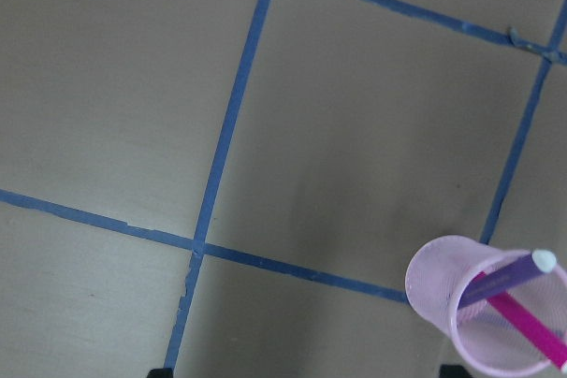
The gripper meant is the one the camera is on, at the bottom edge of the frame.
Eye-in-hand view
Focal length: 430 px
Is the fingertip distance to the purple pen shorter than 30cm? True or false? true
